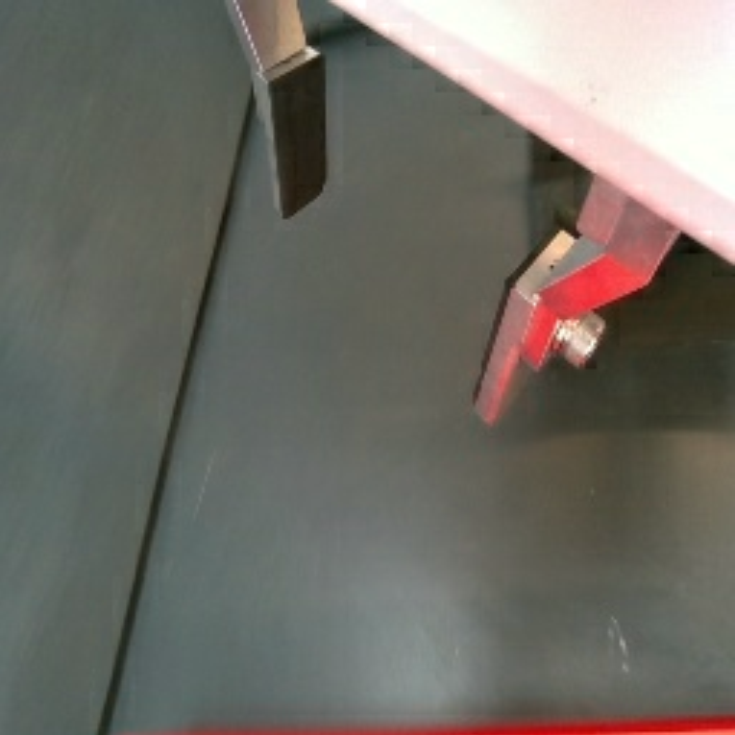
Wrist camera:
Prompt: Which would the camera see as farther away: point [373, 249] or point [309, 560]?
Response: point [373, 249]

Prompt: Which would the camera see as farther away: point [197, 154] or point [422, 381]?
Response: point [197, 154]

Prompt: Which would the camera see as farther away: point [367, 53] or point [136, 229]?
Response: point [367, 53]

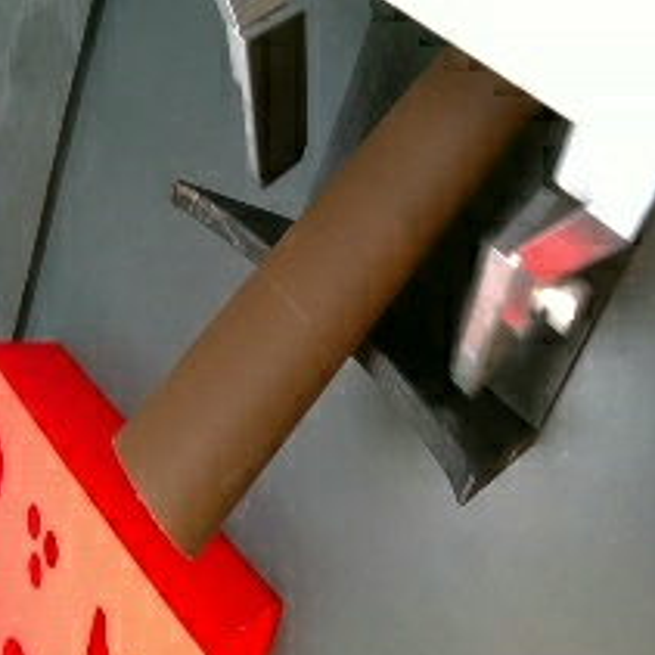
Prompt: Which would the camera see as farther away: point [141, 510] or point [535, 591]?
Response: point [141, 510]

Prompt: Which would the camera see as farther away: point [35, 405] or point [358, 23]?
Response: point [35, 405]

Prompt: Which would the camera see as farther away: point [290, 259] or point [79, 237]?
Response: point [79, 237]

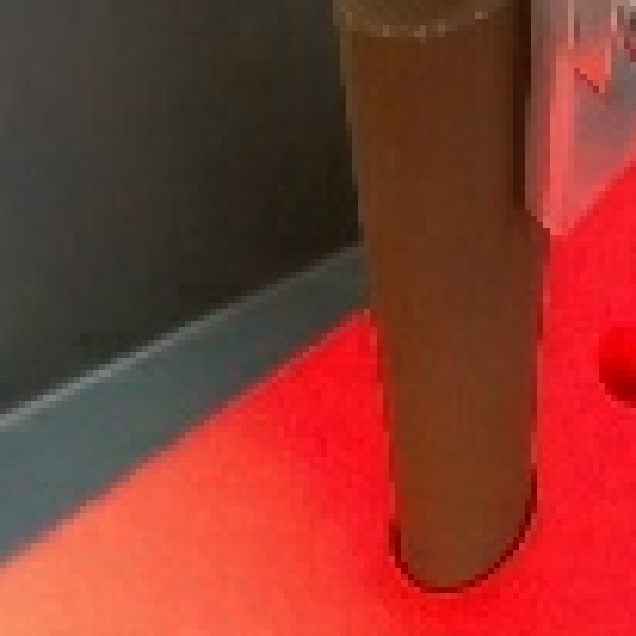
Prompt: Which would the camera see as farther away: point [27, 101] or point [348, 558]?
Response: point [27, 101]

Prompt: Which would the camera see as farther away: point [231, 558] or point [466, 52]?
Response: point [231, 558]

